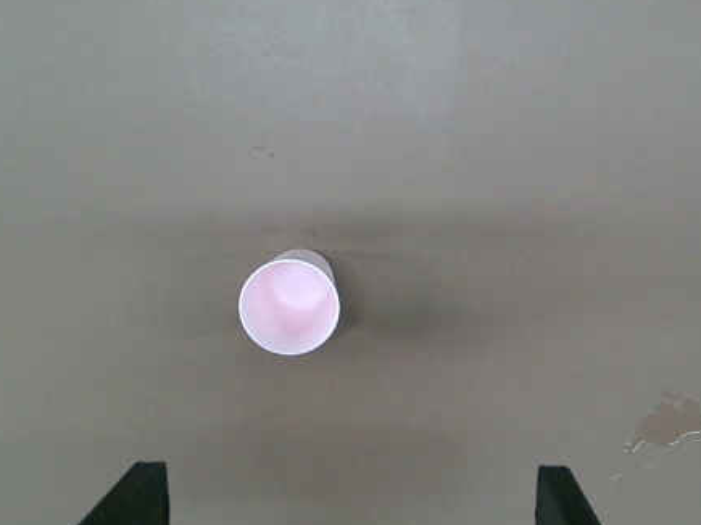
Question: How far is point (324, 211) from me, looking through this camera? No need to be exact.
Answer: About 54 centimeters

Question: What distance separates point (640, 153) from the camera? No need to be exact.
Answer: About 52 centimeters

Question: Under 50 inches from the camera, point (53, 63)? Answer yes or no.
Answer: Yes

